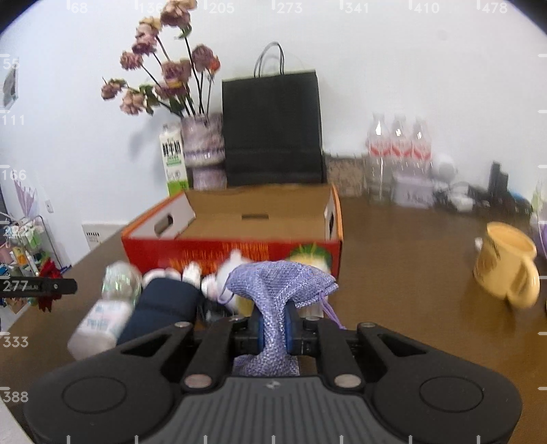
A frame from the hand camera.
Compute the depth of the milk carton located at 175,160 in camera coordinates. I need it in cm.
71.0 cm
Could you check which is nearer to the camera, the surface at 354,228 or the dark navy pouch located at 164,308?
the dark navy pouch located at 164,308
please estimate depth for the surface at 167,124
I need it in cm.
68.3 cm
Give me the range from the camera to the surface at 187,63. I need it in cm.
47.1 cm
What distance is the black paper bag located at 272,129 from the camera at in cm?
59.3 cm
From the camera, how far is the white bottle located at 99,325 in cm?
22.0 cm
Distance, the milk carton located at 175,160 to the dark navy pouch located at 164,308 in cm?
58.9 cm
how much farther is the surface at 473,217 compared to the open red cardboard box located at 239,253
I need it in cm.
17.8 cm
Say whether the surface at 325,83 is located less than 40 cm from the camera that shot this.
no
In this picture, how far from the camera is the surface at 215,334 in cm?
8.4 cm
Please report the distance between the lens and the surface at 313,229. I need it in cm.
48.0 cm
